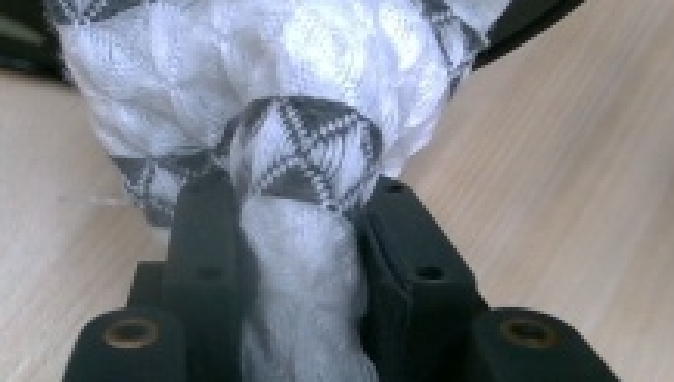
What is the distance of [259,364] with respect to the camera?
0.077 m

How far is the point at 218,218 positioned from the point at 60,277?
0.083m

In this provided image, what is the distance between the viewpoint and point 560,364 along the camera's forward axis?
0.068 meters

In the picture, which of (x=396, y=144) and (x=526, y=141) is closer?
(x=396, y=144)

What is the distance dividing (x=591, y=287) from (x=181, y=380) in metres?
0.163

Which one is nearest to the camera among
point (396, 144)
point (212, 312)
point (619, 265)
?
point (212, 312)

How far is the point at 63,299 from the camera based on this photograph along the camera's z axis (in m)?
0.143

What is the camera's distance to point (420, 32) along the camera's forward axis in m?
0.084

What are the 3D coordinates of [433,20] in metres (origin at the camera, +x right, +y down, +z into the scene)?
(0.012, -0.022, 0.089)

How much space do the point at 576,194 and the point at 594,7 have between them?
0.070 meters

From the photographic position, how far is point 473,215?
0.631 feet

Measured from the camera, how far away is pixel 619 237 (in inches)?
8.22

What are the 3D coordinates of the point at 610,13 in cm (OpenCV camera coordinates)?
(8.9, -5.9, 24.0)

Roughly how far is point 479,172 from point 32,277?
0.123m

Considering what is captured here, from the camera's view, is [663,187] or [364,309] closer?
[364,309]

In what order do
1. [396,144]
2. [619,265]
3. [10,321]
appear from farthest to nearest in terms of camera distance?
[619,265]
[10,321]
[396,144]

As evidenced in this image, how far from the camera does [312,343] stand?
7.7 cm

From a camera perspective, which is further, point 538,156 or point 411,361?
point 538,156

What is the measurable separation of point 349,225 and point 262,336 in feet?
0.053

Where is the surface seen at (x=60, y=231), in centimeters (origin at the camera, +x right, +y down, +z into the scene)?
(-6.3, 0.9, 14.7)

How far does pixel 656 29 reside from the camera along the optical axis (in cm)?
24.6

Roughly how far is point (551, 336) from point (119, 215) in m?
0.109

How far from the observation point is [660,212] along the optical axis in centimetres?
21.8
